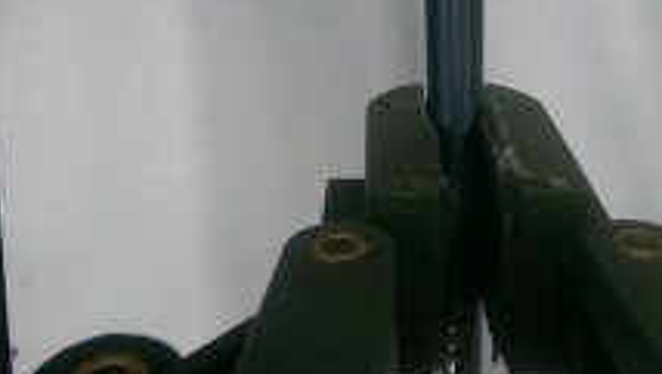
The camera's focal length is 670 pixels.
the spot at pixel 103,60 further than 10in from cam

no

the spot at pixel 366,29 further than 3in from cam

yes

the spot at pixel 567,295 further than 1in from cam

yes

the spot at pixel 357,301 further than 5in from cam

no

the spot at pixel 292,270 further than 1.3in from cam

yes

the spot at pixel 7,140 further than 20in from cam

no

